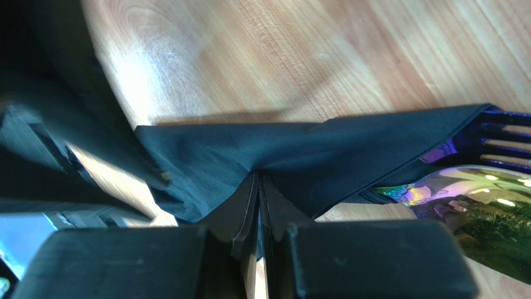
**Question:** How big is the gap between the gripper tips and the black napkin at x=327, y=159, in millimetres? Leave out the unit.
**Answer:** 41

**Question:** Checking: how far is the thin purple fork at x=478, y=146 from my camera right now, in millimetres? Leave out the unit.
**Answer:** 99

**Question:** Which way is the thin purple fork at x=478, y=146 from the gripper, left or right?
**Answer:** right

